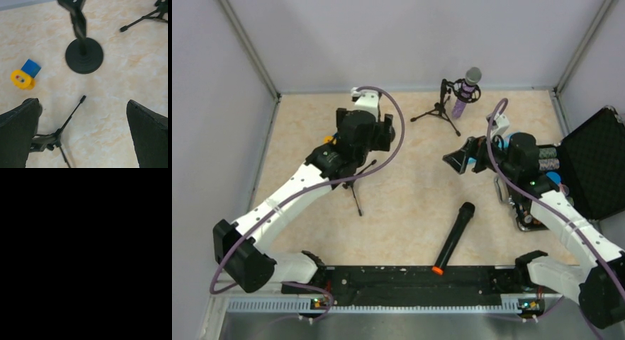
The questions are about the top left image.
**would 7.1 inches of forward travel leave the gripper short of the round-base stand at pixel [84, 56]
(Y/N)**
Y.

